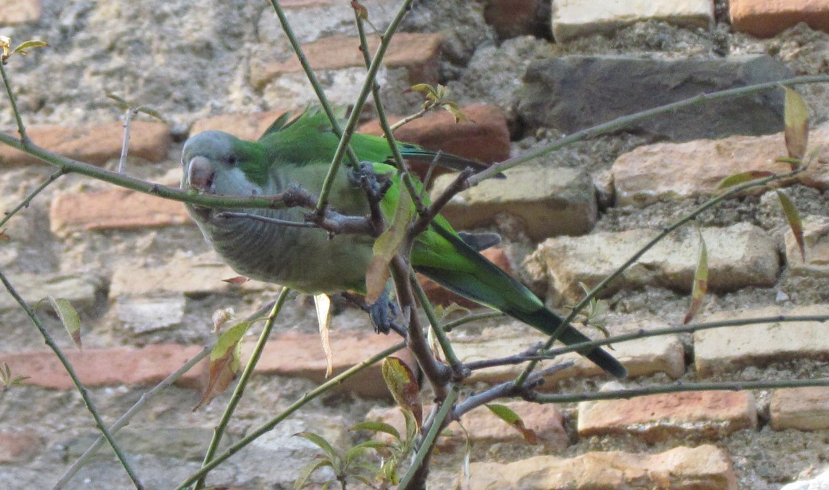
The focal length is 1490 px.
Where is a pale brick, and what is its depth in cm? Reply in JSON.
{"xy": [659, 262], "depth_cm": 96.1}
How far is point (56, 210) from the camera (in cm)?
109.8
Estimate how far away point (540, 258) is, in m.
1.002
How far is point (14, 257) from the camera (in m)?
1.079
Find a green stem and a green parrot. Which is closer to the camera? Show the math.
Green stem: at (645, 248), depth ≈ 75.2 cm
Green parrot: at (340, 252), depth ≈ 92.2 cm
Compare the depths: 75.2 < 92.2
Answer: green stem
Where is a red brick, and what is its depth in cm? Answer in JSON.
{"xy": [492, 426], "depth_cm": 91.1}
